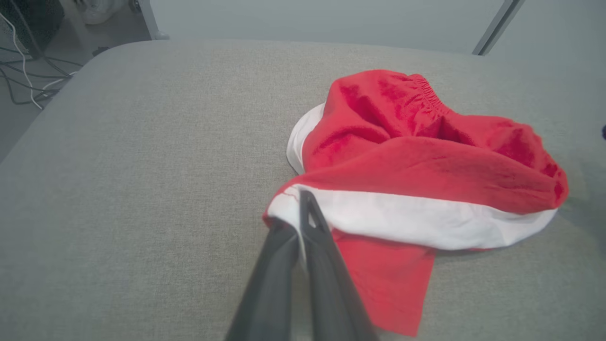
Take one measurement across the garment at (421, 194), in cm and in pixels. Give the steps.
Real size ≈ 17.3 cm
Edges: (326, 101), (476, 248)
Size in pixels = √((476 - 326)² + (248 - 101)²) = 210 px
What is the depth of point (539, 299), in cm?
18.5
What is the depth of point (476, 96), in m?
0.33
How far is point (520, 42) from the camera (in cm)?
70.9
